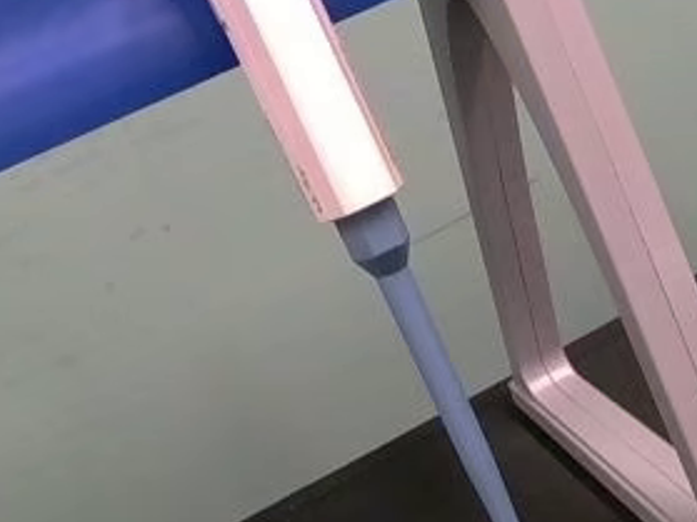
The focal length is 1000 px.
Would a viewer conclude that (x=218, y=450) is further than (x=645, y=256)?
Yes

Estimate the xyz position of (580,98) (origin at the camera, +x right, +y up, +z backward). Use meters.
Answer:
(0.061, 0.043, -0.264)

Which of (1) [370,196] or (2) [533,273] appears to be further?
(2) [533,273]

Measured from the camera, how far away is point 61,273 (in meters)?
0.646

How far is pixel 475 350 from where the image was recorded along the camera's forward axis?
2.432 ft

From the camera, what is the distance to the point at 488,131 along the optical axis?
328mm

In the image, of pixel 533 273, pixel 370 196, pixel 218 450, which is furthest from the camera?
pixel 218 450

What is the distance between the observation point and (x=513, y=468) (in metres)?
0.369

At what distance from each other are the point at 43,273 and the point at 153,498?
0.182m

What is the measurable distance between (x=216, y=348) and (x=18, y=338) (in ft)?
0.431

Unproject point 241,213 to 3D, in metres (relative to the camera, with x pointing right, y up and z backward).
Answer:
(-0.073, 0.032, -0.669)

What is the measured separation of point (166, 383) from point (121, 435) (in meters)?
0.049

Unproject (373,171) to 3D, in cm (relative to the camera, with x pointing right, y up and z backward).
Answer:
(0.6, 2.0, -22.6)

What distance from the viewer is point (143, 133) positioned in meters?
0.639

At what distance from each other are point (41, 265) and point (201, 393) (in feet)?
0.464

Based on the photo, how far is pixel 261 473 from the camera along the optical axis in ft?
2.353

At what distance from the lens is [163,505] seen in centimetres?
70.5

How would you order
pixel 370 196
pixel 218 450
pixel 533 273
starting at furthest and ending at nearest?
1. pixel 218 450
2. pixel 533 273
3. pixel 370 196

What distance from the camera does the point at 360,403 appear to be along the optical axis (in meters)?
0.725

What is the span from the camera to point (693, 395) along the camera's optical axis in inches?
10.21

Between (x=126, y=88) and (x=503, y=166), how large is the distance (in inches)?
5.18

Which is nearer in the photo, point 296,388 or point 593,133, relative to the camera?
point 593,133

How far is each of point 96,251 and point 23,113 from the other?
398 mm
